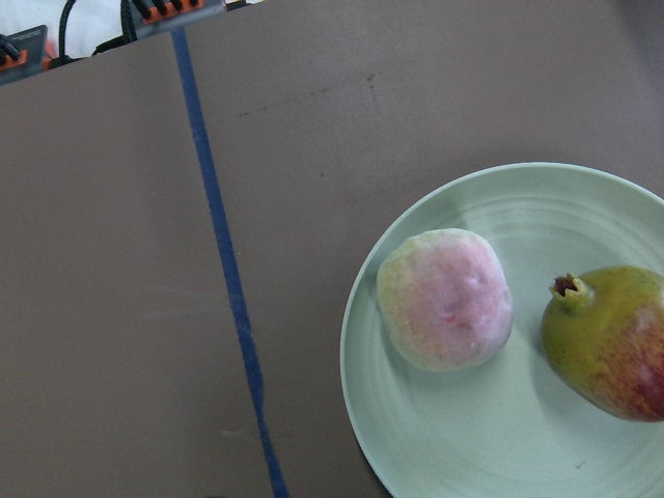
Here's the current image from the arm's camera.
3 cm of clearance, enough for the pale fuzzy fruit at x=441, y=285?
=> No.
